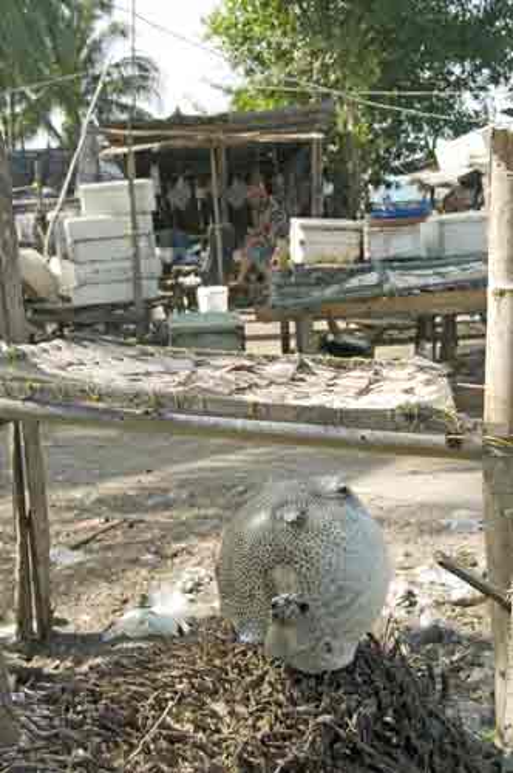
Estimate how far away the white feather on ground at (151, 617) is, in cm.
371.1
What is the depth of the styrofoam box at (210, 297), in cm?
923.0
